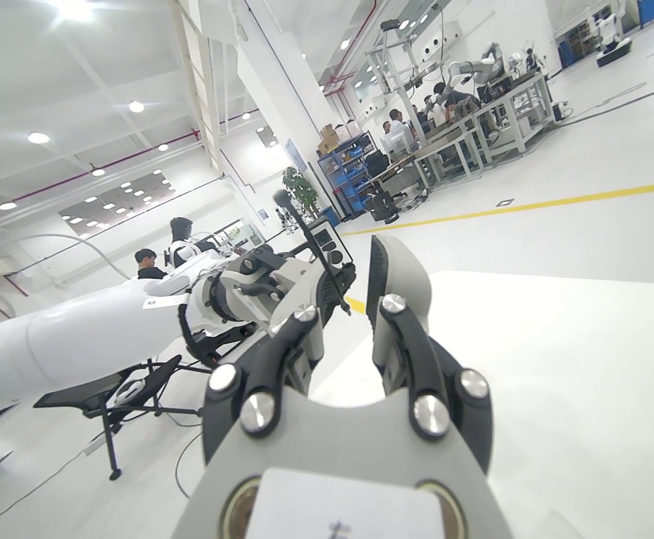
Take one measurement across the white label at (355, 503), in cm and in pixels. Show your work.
Real span ≈ 3.4 cm
Endpoints: (255, 503), (439, 503)
Span in pixels = 439 - 255 = 184 px
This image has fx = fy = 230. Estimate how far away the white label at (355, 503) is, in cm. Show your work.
Depth = focal length * real span / span in pixels = 230 * 3.4 / 184 = 4.2 cm
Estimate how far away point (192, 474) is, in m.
1.316
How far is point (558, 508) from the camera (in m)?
0.165
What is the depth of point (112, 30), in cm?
340.9
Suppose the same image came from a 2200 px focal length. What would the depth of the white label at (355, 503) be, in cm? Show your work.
Depth = focal length * real span / span in pixels = 2200 * 3.4 / 184 = 40.7 cm
